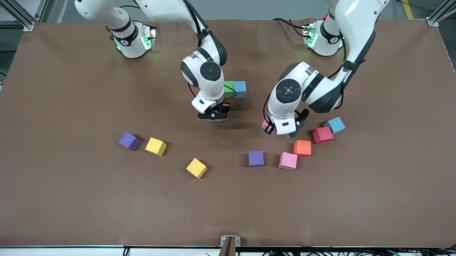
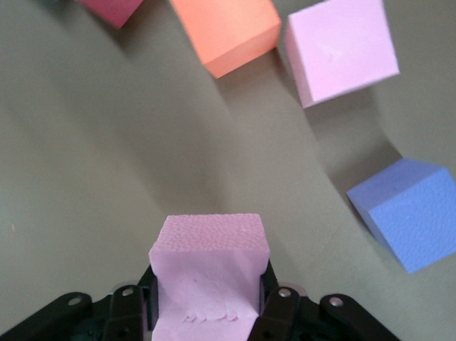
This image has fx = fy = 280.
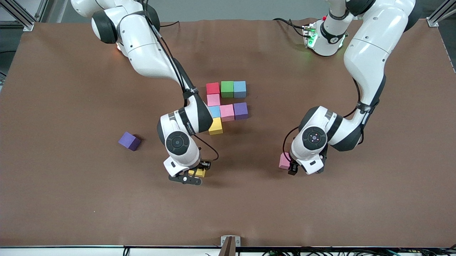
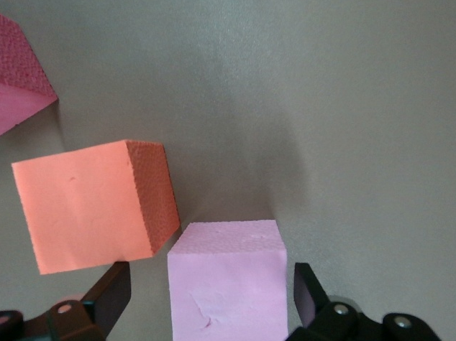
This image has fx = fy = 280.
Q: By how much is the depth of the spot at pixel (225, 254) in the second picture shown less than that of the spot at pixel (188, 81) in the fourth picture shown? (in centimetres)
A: 6.2 cm
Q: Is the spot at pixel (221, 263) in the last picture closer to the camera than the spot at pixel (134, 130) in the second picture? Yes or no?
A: Yes
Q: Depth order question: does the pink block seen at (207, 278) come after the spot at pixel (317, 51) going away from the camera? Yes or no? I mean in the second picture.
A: No
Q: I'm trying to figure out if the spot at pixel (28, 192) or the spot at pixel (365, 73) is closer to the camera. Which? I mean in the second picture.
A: The spot at pixel (365, 73)
